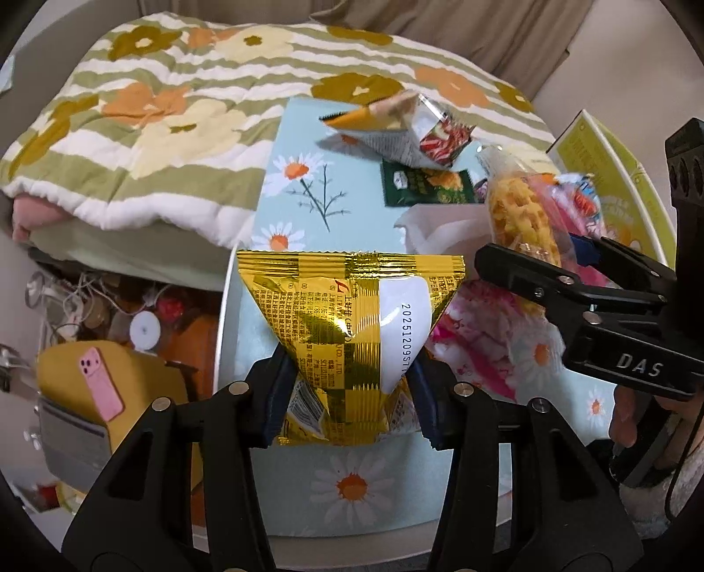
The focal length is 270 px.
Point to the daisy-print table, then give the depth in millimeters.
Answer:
[352, 489], 132 millimeters

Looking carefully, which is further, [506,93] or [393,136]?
[506,93]

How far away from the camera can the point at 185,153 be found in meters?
0.38

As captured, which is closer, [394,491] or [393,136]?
[394,491]

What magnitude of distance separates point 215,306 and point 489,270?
84.6cm

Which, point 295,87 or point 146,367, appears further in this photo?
point 295,87

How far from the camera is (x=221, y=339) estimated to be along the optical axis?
0.402ft

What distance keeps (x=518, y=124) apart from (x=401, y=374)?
1.05m

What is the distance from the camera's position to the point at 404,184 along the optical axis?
236 mm

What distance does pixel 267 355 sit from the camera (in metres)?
0.16

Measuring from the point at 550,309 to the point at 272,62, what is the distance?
886 millimetres

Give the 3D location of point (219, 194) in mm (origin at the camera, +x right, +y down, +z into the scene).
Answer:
(-207, -117, 376)

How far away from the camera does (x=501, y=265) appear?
11.1cm

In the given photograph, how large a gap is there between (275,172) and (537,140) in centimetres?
98.7

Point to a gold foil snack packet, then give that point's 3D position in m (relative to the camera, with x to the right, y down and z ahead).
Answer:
(352, 317), at (0.000, 0.017, 0.098)

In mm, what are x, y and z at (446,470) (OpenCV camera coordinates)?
(68, 144, 147)

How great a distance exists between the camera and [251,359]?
0.524 ft

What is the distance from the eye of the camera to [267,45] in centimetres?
63.7

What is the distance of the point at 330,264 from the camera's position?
0.11 metres
